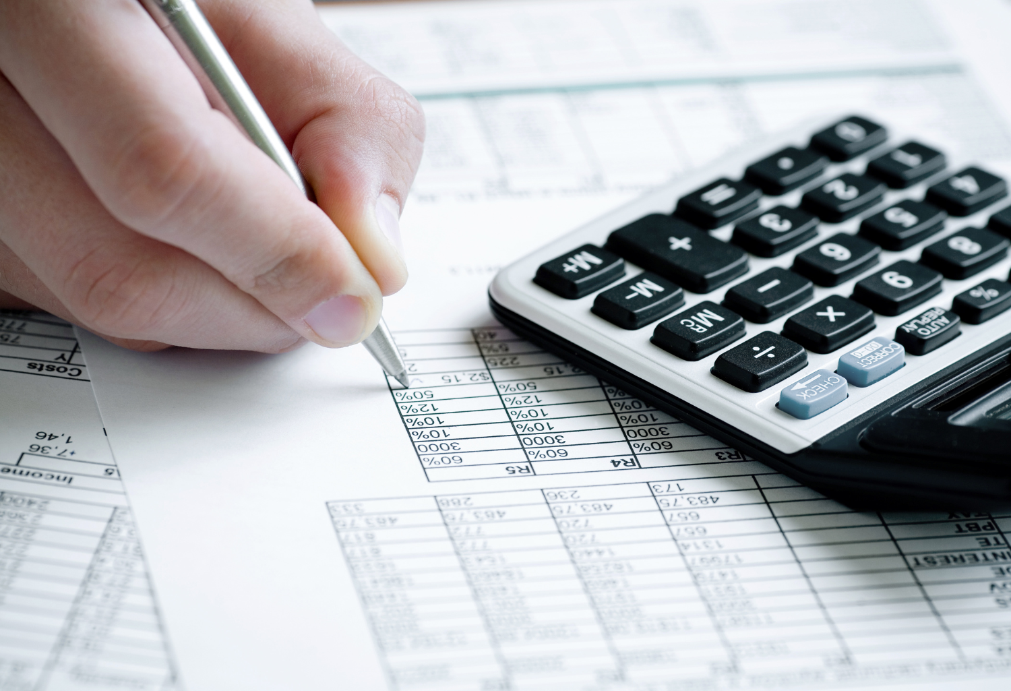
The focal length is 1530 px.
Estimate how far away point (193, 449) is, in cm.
24.4
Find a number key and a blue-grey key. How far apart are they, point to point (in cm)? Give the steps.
Number key: pixel (836, 259), depth ≈ 27.6 cm
Blue-grey key: pixel (813, 395), depth ≈ 24.4 cm
Offset across the image ≈ 2.6 cm
Depth offset = 27.6 − 24.4 = 3.2 cm
Straight-line distance = √(offset across the image² + depth offset²) = √(2.6² + 3.2²) = 4.1 cm
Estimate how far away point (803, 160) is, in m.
0.308
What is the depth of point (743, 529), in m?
0.238
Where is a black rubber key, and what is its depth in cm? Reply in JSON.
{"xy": [679, 252], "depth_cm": 27.5}
